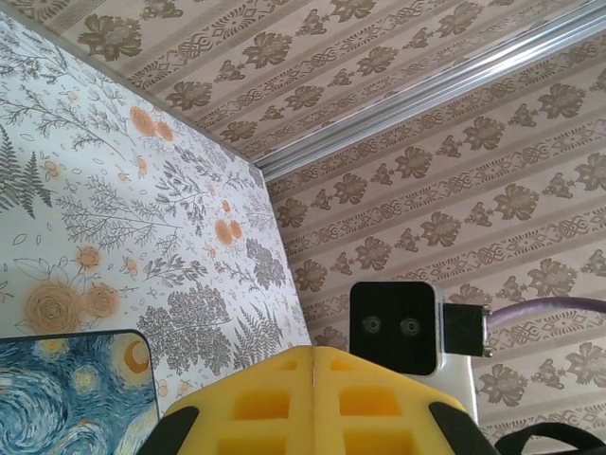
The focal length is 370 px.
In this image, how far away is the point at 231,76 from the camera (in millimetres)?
545

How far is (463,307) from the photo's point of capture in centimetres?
16.4

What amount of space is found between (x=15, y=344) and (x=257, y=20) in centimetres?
43.7

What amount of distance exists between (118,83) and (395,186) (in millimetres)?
504

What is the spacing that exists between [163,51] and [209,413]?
1.658 ft

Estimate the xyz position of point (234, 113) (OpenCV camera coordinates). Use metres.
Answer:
(-0.123, -0.196, 0.628)

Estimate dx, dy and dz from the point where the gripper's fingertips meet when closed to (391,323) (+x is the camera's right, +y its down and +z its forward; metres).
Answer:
(0.037, 0.009, 0.074)

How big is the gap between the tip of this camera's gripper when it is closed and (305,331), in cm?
61.2

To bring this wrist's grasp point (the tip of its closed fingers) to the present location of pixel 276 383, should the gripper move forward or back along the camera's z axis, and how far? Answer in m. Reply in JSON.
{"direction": "back", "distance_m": 0.022}

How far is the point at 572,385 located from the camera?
0.582 m

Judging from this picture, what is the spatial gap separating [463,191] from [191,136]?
488 mm

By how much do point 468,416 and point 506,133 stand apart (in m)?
0.729

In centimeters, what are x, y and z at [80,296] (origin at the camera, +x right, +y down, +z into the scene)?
(-18.1, 5.5, 29.4)

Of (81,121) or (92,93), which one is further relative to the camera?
(92,93)

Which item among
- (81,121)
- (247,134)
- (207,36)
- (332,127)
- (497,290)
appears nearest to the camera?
(81,121)

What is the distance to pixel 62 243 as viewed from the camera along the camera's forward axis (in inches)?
11.64

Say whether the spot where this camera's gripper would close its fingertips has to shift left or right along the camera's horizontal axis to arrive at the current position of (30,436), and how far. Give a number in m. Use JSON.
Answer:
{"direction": "left", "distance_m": 0.125}

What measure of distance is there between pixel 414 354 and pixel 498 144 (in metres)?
0.632

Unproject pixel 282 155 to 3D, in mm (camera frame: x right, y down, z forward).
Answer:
(-51, -155, 797)

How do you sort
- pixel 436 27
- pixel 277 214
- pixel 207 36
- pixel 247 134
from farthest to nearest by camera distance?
pixel 277 214, pixel 247 134, pixel 436 27, pixel 207 36

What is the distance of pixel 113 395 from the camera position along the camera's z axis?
0.206m

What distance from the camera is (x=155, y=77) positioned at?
0.500m

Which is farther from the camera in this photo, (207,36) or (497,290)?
(497,290)

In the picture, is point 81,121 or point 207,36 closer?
point 81,121

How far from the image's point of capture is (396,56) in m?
0.611

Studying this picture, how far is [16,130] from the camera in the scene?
0.967ft

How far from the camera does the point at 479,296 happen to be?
64.8cm
